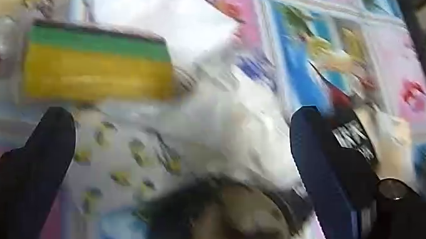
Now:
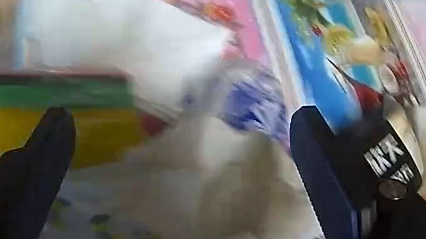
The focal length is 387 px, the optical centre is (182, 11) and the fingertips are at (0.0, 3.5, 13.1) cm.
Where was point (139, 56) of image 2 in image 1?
[170, 29]
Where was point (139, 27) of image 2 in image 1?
[173, 7]
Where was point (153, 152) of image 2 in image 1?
[178, 102]
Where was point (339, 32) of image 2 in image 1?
[321, 43]
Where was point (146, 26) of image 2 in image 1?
[177, 7]
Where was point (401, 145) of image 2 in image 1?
[365, 132]
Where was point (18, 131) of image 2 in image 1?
[77, 68]
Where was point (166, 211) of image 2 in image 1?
[184, 147]
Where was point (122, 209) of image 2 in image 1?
[153, 139]
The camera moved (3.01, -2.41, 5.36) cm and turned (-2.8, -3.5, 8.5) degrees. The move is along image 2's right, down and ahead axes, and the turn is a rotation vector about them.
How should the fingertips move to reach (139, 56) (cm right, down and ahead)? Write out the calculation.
In image 1: (170, 29)
Lens distortion: small
With the camera's turn undone = (170, 29) rotated by (2.8, 3.5, -8.5) degrees = (195, 10)
Disparity in x = 195 - 139 = 56 px
Pixels from centre = 195 - 182 = 13 px
Depth = (focal length * move right - pixels from centre * move ahead) / disparity = (387 * 3.01 - 13 * 5.36) / 56 = (1164.87 - 69.68) / 56 = 1095.19 / 56 = 19.6 cm
Right of the camera = (x - centre x) * depth / focal length = (139 - 182) * 19.6 / 387 = -2.2 cm
Down from the camera = (y - centre y) * depth / focal length = (56 - 11) * 19.6 / 387 = 2.3 cm
From the fingertips = (right, down, depth) - fingertips = (-2.2, 2.3, 19.6) - (0.0, 3.5, 13.1) = (-2.2, -1.2, 6.5) cm
Would the fingertips close on that exact spot? no
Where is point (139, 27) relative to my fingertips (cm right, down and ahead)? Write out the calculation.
In image 1: (173, 7)
Lens distortion: small
With the camera's turn undone = (173, 7) rotated by (2.8, 3.5, -8.5) degrees = (195, -12)
Disparity in x = 195 - 139 = 56 px
Pixels from centre = 195 - 182 = 13 px
Depth = (focal length * move right - pixels from centre * move ahead) / disparity = (387 * 3.01 - 13 * 5.36) / 56 = (1164.87 - 69.68) / 56 = 1095.19 / 56 = 19.6 cm
Right of the camera = (x - centre x) * depth / focal length = (139 - 182) * 19.6 / 387 = -2.2 cm
Down from the camera = (y - centre y) * depth / focal length = (27 - 11) * 19.6 / 387 = 0.8 cm
From the fingertips = (right, down, depth) - fingertips = (-2.2, 0.8, 19.6) - (0.0, 3.5, 13.1) = (-2.2, -2.7, 6.5) cm
Would the fingertips close on that exact spot? no
